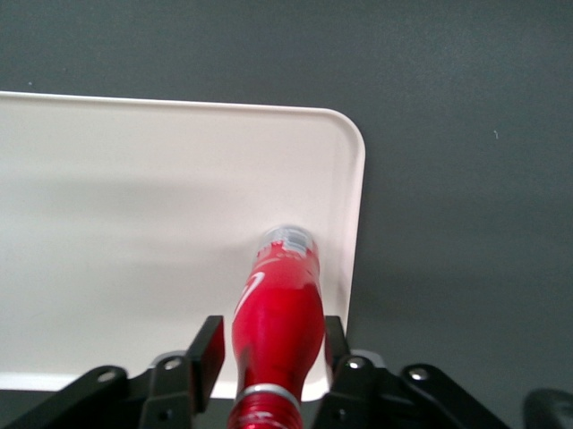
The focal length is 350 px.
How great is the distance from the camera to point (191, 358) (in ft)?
0.39

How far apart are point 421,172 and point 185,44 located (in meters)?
0.21

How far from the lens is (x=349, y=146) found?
276 millimetres

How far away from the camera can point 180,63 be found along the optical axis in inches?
10.16

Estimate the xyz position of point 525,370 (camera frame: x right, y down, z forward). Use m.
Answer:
(0.232, 0.154, 0.338)

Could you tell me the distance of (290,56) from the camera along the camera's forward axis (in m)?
0.26

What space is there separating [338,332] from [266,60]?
210 millimetres

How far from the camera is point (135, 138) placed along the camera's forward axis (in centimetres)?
27.1

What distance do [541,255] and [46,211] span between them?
431mm

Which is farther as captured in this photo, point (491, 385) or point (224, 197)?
point (491, 385)

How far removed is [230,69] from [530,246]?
297 mm

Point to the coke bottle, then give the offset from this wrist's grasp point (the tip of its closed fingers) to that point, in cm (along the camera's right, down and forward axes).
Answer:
(278, 303), offset (0.4, -1.2, 0.7)

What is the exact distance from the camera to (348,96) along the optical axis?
0.876 feet

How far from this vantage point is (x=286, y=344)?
14.4 cm

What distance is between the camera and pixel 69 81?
25.9 centimetres

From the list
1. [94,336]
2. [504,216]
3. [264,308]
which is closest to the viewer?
[264,308]

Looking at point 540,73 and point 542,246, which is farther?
point 542,246

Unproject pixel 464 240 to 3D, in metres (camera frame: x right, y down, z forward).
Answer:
(0.152, 0.023, 0.301)
